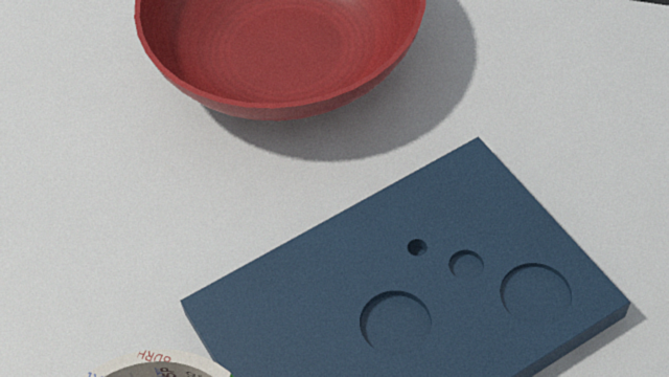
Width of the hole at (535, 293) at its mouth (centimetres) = 3.2
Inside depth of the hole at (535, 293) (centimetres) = 0.3
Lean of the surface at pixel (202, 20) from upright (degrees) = 56
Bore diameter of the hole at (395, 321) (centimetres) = 3.2
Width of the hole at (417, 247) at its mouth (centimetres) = 0.9
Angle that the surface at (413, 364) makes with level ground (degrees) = 0
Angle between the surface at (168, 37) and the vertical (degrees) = 39
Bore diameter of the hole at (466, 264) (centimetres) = 1.6
